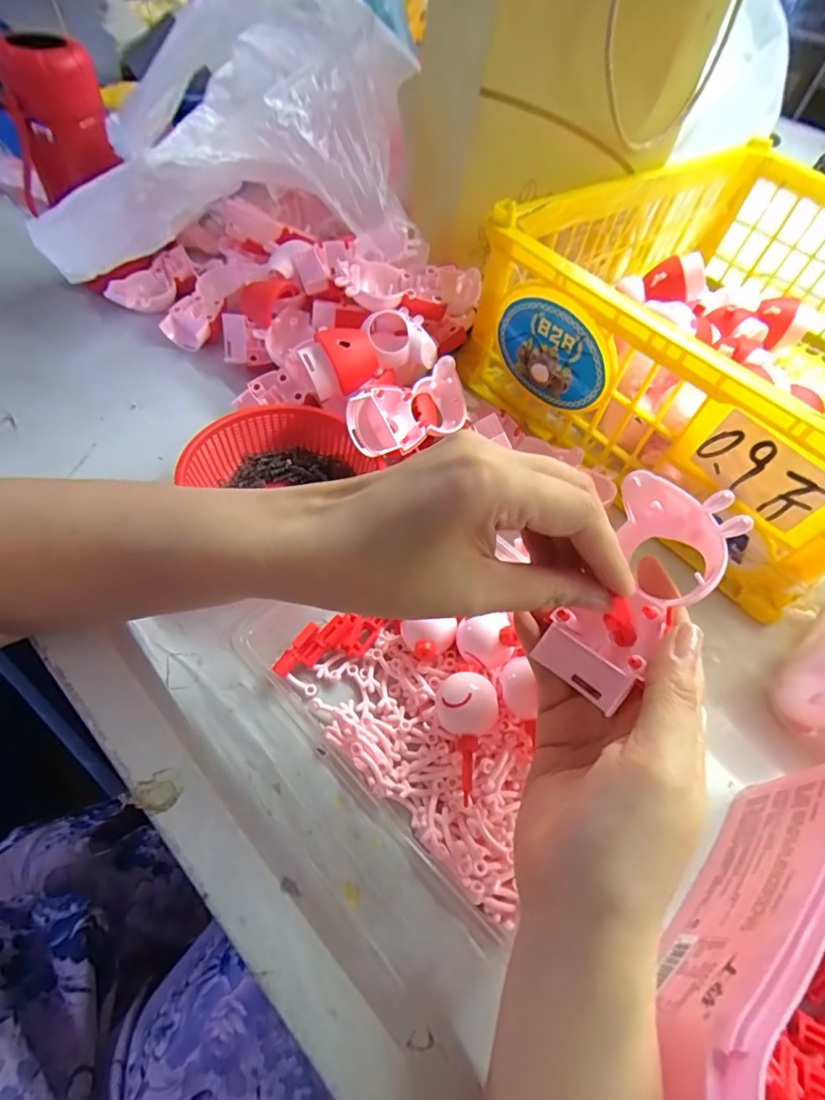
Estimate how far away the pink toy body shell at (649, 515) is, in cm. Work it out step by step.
Edges: (728, 490), (600, 710)
Real size ≈ 11.4 cm
Size in the image = √((728 - 600)² + (710 - 490)²) = 255 px
Focal length ≈ 490 px
Depth = focal length · real size / size in the image = 490 · 11.4 / 255 = 21.9 cm
